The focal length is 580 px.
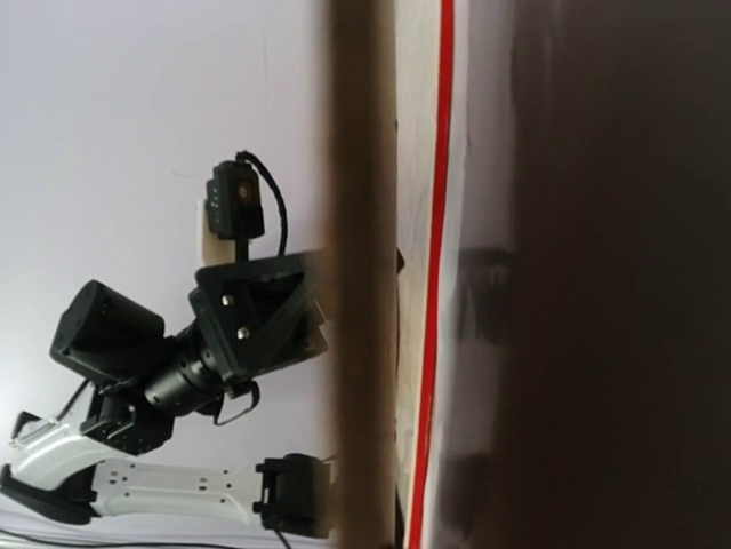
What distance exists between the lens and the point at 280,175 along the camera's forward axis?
796 millimetres

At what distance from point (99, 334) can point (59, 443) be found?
0.197 meters

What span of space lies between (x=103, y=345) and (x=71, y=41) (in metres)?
0.581

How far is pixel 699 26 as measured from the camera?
4.05 inches

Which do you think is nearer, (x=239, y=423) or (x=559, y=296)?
(x=559, y=296)

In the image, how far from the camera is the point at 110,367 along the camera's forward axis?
371mm

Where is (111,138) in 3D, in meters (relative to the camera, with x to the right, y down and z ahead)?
(-0.349, -0.191, 0.770)

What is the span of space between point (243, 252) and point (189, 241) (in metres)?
0.442

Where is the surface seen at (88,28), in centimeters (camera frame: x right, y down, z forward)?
(-38.1, -34.6, 73.8)

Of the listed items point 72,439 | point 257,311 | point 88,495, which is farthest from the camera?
point 88,495

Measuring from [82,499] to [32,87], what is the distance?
0.566 meters

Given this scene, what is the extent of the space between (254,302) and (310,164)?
471 millimetres

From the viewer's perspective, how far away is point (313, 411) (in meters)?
0.897

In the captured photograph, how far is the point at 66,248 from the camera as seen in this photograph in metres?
0.798

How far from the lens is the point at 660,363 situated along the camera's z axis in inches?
5.01

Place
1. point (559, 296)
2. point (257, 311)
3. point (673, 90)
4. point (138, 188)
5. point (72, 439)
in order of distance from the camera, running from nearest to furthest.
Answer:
point (673, 90) < point (559, 296) < point (257, 311) < point (72, 439) < point (138, 188)

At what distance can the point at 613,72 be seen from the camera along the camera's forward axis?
14.3 cm

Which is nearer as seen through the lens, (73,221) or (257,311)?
(257,311)

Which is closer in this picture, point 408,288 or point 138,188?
point 408,288

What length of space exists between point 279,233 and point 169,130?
0.695ft

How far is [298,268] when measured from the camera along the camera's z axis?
0.317 metres

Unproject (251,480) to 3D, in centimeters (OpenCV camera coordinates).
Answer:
(-11.9, 22.8, 61.9)

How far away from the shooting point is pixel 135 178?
0.783 meters
